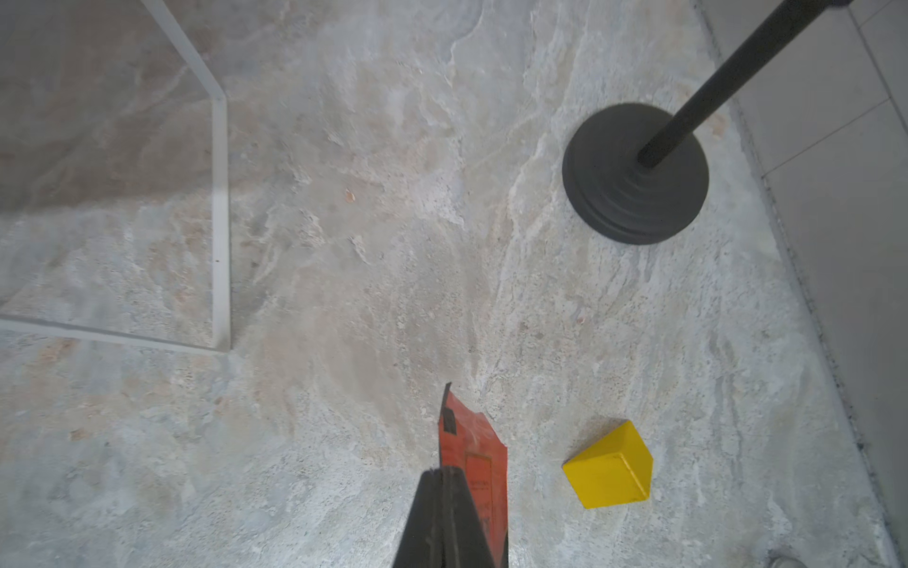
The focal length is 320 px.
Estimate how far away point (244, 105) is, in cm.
27.0
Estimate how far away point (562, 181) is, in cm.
26.2
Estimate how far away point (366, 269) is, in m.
0.243
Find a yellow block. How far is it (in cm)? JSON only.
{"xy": [609, 464], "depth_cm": 19.7}
